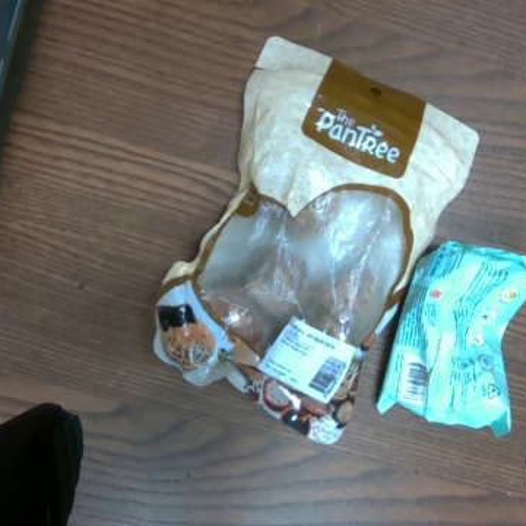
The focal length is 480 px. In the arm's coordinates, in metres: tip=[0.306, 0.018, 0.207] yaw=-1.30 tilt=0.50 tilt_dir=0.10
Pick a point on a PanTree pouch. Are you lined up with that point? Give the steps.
PanTree pouch: at (275, 307)
Going straight down, the gripper lands at: (269, 333)
Gap right in the image ≈ 0.003 m
Gap up in the image ≈ 0.016 m
Image right, in the arm's axes = (cos(yaw), sin(yaw)) = (cos(-1.30), sin(-1.30)) = (0.267, -0.964)
Image up, in the arm's axes = (-sin(yaw), cos(yaw)) = (0.964, 0.267)
Move = gap right × image right + gap up × image up = 0.003 × (0.267, -0.964) + 0.016 × (0.964, 0.267) = (0.016, 0.001) m
New position = tip + move = (0.306, 0.018) + (0.016, 0.001) = (0.322, 0.019) m
Length of the move = √(0.016² + 0.001²) = 0.016 m
Lined up (within 0.02 m)? 0.016 < 0.02, so yes
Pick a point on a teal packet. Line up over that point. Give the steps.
Teal packet: at (477, 282)
Going straight down, the gripper lands at: (269, 333)
Gap right in the image ≈ 0.124 m
Gap up in the image ≈ 0.032 m
Image right, in the arm's axes = (cos(yaw), sin(yaw)) = (cos(-1.30), sin(-1.30)) = (0.267, -0.964)
Image up, in the arm's axes = (-sin(yaw), cos(yaw)) = (0.964, 0.267)
Move = gap right × image right + gap up × image up = 0.124 × (0.267, -0.964) + 0.032 × (0.964, 0.267) = (0.064, -0.111) m
New position = tip + move = (0.306, 0.018) + (0.064, -0.111) = (0.370, -0.093) m
Length of the move = √(0.064² + (-0.111)²) = 0.128 m
Lined up before moving (within 0.02 m)? 0.128 ≥ 0.02, so no
